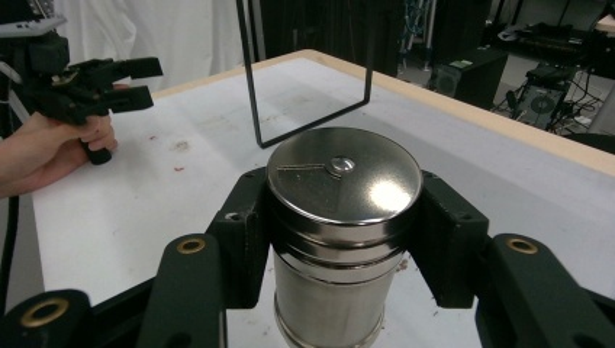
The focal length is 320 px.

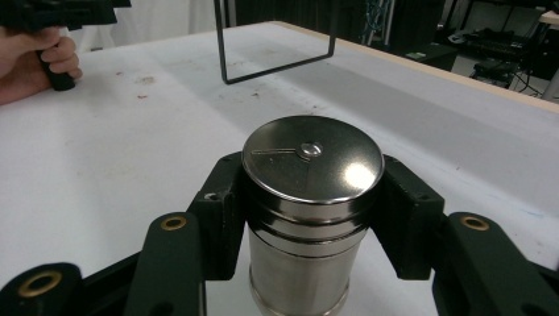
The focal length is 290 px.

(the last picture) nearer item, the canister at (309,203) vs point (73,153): The canister at (309,203)
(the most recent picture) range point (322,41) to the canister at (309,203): 0.54 m
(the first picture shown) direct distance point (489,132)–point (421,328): 0.30 m
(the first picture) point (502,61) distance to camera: 1.61 m
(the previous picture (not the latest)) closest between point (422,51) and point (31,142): Point (31,142)
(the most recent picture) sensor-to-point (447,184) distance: 0.23 m
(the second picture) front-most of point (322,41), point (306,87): Point (306,87)
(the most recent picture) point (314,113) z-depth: 0.32 m
